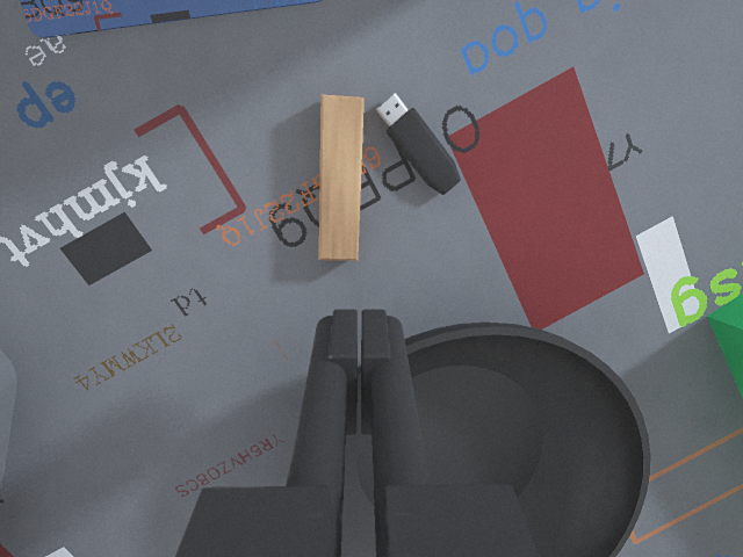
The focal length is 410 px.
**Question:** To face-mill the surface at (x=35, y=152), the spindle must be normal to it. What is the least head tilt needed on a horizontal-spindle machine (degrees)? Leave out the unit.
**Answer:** 90

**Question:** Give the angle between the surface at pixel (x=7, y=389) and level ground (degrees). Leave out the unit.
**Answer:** 90

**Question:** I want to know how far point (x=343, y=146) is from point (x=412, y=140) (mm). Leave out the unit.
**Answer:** 23

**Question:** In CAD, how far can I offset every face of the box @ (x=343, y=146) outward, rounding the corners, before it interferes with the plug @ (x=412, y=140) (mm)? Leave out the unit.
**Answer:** 4

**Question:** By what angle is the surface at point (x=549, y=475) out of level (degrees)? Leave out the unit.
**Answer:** 28

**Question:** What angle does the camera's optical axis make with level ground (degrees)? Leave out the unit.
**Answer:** 74

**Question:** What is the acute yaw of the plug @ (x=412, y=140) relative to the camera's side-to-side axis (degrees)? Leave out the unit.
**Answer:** 49

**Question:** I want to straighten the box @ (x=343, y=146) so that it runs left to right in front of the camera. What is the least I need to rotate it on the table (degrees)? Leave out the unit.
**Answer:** 87

